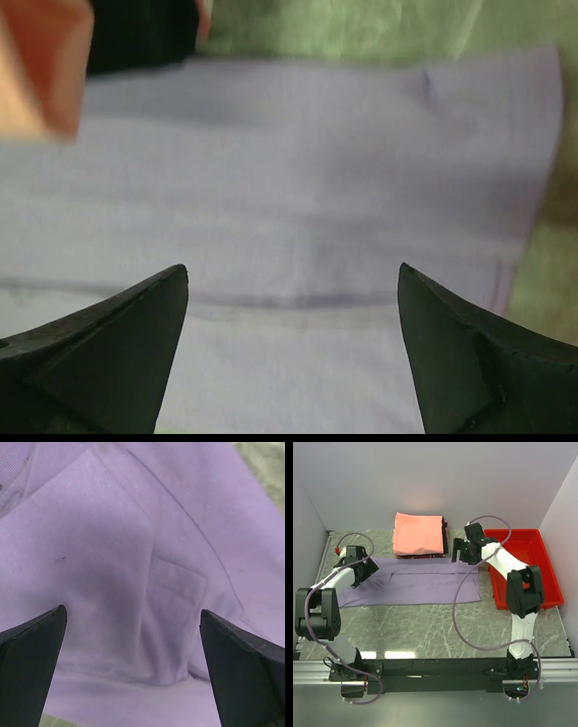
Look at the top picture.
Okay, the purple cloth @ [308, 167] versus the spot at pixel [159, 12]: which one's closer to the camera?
The spot at pixel [159, 12] is nearer the lens.
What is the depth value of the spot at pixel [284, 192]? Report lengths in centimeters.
Roughly 22.2 cm from the viewpoint.
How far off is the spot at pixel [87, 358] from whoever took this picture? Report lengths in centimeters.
Roughly 8.3 cm from the viewpoint.
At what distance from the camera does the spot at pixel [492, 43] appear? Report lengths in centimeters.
Roughly 17.4 cm.
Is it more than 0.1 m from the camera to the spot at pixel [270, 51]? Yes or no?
yes
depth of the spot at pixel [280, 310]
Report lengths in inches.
Somewhere near 9.6 in.
